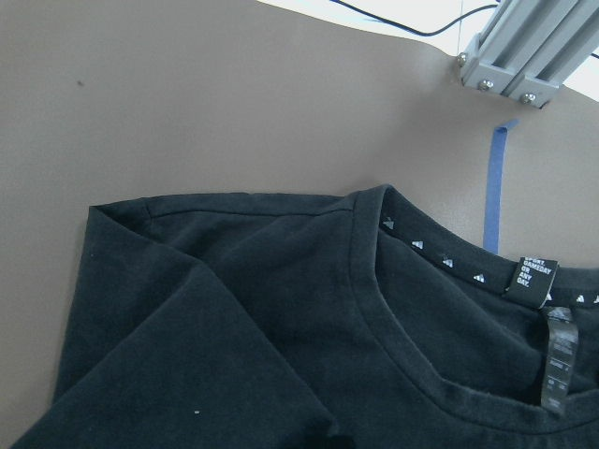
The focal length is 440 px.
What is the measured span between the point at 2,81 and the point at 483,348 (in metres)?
0.331

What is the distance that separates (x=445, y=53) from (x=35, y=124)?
28.7 cm

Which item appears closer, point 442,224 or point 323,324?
point 323,324

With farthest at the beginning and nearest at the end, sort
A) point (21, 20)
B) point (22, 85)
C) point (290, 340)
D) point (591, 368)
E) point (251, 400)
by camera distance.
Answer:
1. point (21, 20)
2. point (22, 85)
3. point (591, 368)
4. point (290, 340)
5. point (251, 400)

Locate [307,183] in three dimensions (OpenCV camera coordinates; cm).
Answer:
(0.5, -2.7, 27.3)

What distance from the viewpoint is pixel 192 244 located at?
0.779 ft

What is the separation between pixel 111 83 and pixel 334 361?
22.2 centimetres

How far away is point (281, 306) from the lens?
23.6 centimetres

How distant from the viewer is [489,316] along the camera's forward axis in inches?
9.85

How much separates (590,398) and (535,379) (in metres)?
0.029

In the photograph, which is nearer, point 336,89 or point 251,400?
point 251,400

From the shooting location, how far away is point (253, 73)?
30.1cm

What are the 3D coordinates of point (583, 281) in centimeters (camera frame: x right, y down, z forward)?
(17.2, 3.3, 26.3)

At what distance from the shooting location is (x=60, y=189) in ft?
0.817

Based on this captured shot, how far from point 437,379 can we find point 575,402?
75 mm

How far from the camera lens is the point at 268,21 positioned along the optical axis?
322mm

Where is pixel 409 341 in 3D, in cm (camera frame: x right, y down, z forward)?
(5.9, 6.2, 23.6)

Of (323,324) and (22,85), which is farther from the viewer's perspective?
(22,85)

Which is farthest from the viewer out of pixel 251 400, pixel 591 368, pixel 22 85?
pixel 22 85

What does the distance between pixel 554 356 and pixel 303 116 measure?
20.7 cm

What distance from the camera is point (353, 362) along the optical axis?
22.9 cm

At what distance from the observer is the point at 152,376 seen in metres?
0.200

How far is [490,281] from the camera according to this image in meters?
0.261
